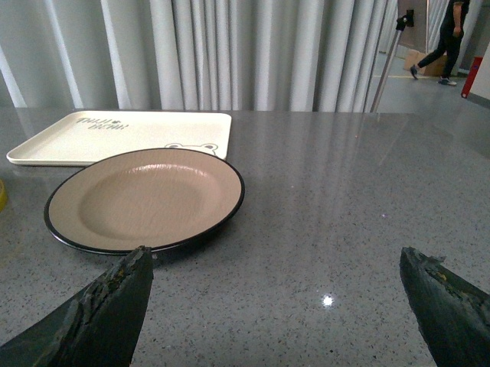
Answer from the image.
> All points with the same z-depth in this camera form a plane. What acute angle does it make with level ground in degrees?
approximately 60 degrees
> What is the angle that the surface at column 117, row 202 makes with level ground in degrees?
approximately 2 degrees
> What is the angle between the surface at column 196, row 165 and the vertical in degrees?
approximately 54 degrees
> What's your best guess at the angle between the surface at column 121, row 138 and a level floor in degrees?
approximately 1 degree
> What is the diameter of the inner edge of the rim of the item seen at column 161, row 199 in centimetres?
approximately 20.8 cm
